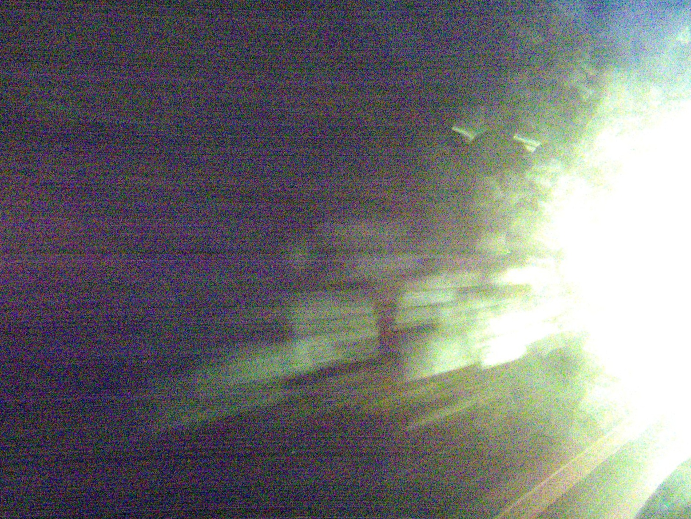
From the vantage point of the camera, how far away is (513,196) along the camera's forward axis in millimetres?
6750

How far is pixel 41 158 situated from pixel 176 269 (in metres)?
1.02

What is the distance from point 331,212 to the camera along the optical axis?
4013mm

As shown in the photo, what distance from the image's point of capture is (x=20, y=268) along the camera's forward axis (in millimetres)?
2501

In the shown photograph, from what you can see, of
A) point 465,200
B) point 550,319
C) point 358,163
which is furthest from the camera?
point 550,319

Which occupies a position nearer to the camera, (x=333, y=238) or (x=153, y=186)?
(x=153, y=186)

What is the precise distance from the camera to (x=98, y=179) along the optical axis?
2829 mm

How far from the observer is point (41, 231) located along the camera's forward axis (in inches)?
98.5

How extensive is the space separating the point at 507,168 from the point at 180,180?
17.0 feet

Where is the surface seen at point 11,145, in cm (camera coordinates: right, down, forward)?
(-195, -64, 251)

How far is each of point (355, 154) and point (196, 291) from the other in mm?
2275

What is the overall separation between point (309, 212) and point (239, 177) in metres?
0.75

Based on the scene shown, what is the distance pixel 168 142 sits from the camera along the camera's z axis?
311 cm

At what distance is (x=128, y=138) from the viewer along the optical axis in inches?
119

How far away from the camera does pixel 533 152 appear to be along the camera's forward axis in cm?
753

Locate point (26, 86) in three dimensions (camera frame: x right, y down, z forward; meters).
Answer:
(-2.01, -1.05, 2.70)

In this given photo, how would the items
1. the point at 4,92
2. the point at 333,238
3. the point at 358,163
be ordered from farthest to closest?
the point at 358,163, the point at 333,238, the point at 4,92

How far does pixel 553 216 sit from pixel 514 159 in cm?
120

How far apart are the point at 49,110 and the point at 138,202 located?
2.43ft

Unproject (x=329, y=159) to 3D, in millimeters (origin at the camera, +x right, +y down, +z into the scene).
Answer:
(-155, -919, 4212)

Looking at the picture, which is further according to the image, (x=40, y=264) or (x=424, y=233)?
(x=424, y=233)

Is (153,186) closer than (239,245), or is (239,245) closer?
(153,186)

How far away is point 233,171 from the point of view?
344 cm
